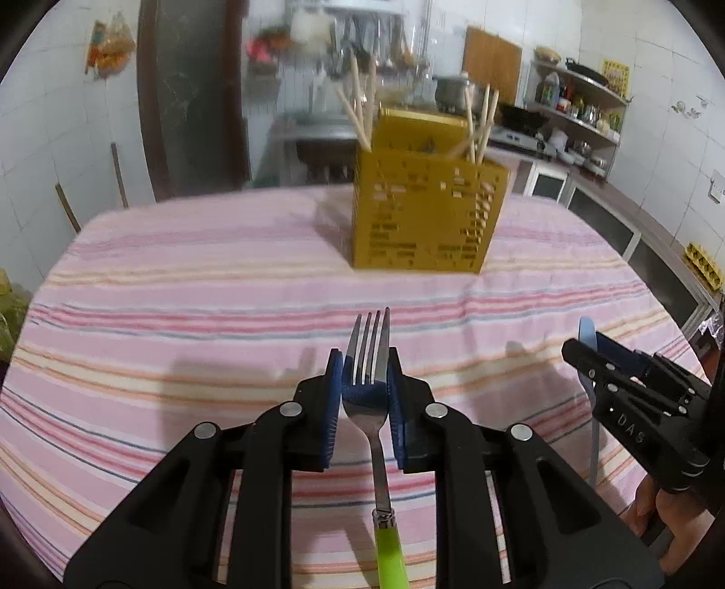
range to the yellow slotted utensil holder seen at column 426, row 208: 25.6 cm
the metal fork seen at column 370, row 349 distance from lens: 12.0 cm
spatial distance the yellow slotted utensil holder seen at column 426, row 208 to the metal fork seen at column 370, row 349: 18.1 cm
